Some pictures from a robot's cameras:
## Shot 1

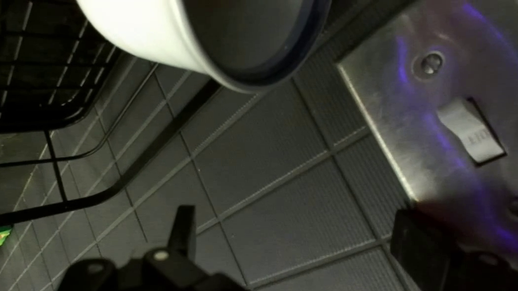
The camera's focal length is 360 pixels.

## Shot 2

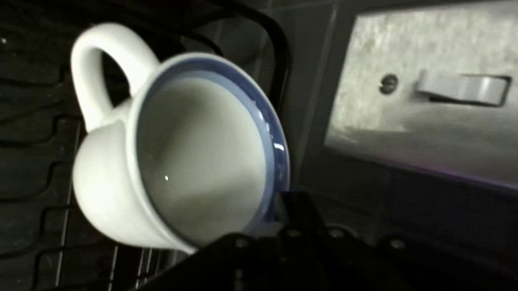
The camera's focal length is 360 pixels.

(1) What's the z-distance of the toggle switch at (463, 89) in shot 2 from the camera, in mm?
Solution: 131 millimeters
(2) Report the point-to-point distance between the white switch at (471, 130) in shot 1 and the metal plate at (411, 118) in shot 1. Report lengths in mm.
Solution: 23 millimeters
